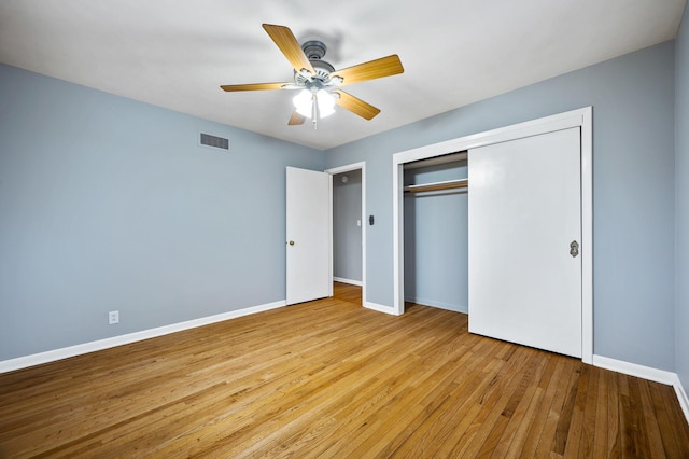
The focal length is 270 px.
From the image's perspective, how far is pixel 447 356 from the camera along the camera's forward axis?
8.41ft

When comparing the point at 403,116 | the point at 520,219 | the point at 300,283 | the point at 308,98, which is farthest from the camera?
the point at 300,283

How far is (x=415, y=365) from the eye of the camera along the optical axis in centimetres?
238

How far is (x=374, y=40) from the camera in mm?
2055

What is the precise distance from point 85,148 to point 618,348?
5.16 metres

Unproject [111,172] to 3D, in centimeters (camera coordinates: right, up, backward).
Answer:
(-242, 59, -283)

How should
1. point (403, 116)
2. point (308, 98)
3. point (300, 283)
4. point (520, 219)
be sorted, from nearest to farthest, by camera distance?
point (308, 98) < point (520, 219) < point (403, 116) < point (300, 283)

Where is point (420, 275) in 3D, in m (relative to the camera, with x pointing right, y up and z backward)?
(1.20, -0.72, -4.31)

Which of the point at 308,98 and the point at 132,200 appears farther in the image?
the point at 132,200

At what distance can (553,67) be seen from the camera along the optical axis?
95.0 inches

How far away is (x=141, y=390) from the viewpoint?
205cm

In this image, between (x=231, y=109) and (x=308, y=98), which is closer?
(x=308, y=98)

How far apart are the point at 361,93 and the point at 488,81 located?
1.23 metres

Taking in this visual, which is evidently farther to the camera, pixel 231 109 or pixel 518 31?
pixel 231 109

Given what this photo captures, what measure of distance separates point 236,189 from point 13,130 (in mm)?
1992

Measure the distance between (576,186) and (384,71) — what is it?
2022 millimetres

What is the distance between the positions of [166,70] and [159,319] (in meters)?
2.59

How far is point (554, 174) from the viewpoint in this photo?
2557mm

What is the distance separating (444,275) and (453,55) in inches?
111

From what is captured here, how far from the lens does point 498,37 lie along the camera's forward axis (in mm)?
2029

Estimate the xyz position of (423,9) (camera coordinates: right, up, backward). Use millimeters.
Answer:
(512, 1426, -1768)

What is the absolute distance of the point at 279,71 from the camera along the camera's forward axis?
2.43m

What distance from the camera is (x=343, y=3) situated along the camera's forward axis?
1.72 meters
